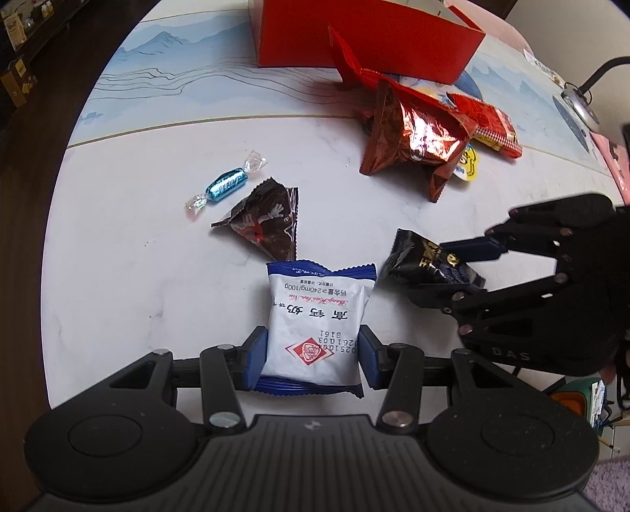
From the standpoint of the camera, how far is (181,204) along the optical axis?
21.4cm

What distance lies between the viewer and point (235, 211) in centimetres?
19.6

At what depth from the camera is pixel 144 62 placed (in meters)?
0.267

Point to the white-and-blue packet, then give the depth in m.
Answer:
(315, 327), 0.150 m

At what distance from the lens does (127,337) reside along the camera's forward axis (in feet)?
0.569

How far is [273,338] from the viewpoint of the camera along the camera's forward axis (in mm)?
147

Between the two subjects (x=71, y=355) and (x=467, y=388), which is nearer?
(x=467, y=388)

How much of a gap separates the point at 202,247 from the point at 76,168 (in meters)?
0.169

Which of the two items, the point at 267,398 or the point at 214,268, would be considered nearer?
the point at 267,398

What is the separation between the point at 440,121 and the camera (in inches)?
8.44

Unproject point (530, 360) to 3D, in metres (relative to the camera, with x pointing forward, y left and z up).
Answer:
(0.109, -0.108, -0.048)

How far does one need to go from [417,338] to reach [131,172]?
274 millimetres

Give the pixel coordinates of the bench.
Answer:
(130,244)

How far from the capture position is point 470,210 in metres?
0.264

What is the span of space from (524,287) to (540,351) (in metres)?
0.036

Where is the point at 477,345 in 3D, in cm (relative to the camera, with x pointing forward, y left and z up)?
(13.4, -8.7, -4.4)

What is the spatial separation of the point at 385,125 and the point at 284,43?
15.4cm

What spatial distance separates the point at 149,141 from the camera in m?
0.228

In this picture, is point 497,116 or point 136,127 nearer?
point 136,127
